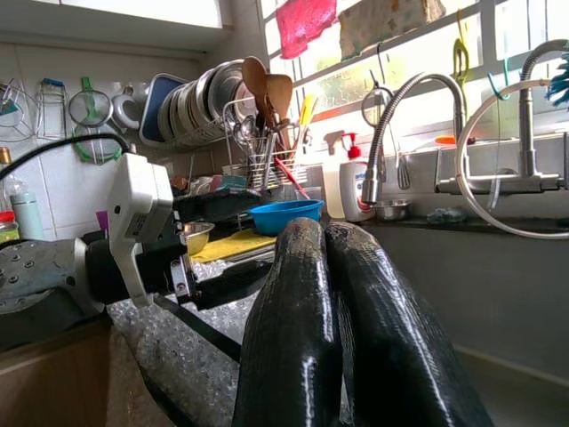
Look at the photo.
1. Find the distance between the surface at (557,84) and the camera. Answer in millimeters.
approx. 360mm
2. What's the 3D distance the surface at (409,135) to the surface at (291,296), in millimeters?
approx. 753mm
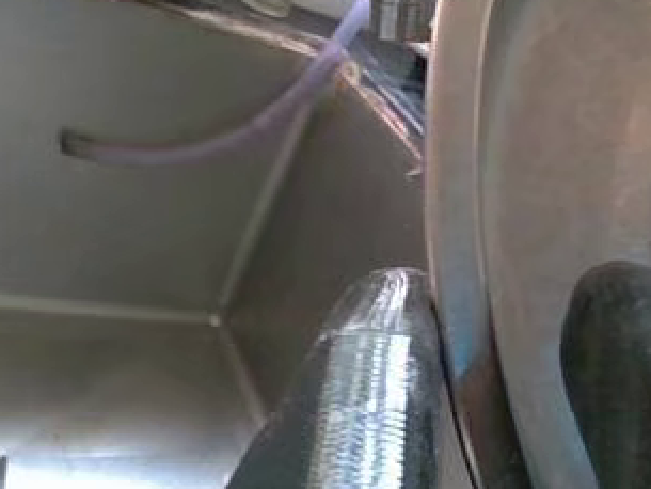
3. Find the distance between the surface at (600,199) and the camera. Answer in millimeters.
approx. 132mm
4. What's the 3D distance the surface at (583,398) to the surface at (231,300), in millimeters?
approx. 556mm
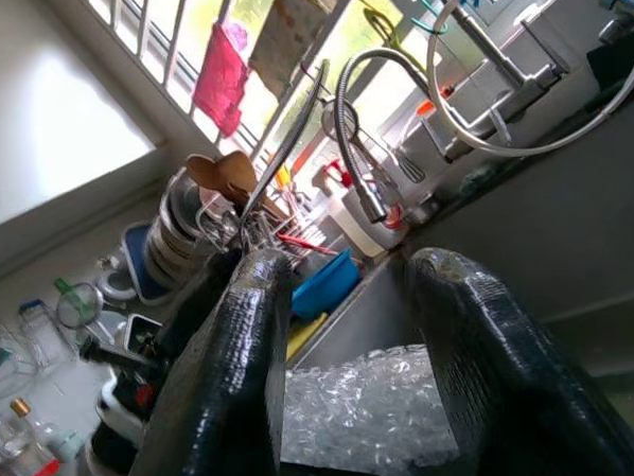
5. Find the distance between the surface at (226,58) and the camera. Answer in millimeters.
approx. 867mm
6. What's the 3D distance the surface at (226,58) to the surface at (534,142), in millimeters?
approx. 625mm
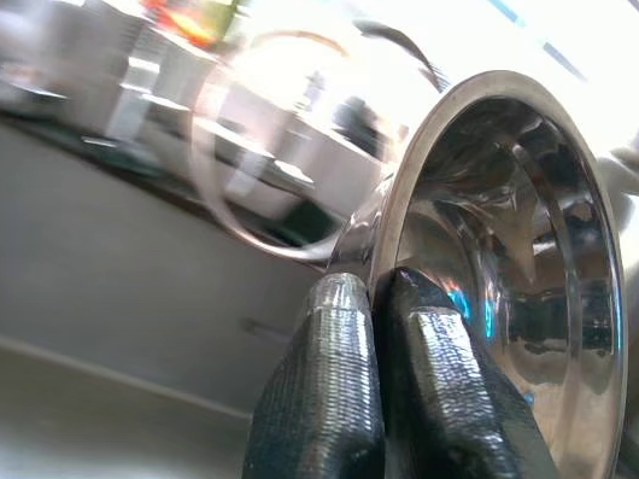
7. Find the distance between the surface at (410,290) and the camera. Answer in millimeters.
approx. 82mm
8. What's the 3D distance the surface at (410,290) to the surface at (461,375), in millimeters?
approx. 23mm
